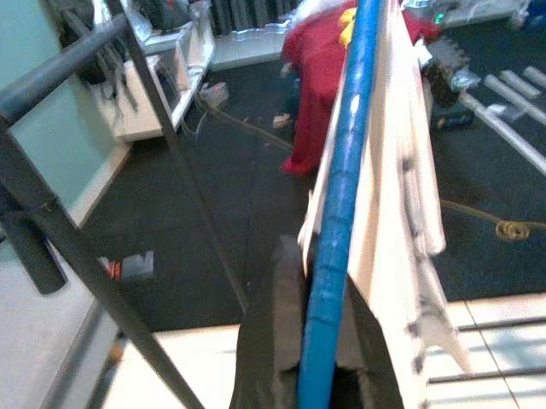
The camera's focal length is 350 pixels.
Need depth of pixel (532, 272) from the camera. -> 95.3 cm.
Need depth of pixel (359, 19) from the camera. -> 10.2 cm.
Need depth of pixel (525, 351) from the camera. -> 83.4 cm.
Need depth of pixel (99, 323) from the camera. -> 79.8 cm.
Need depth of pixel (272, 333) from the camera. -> 6.7 cm.
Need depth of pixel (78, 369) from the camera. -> 72.0 cm.
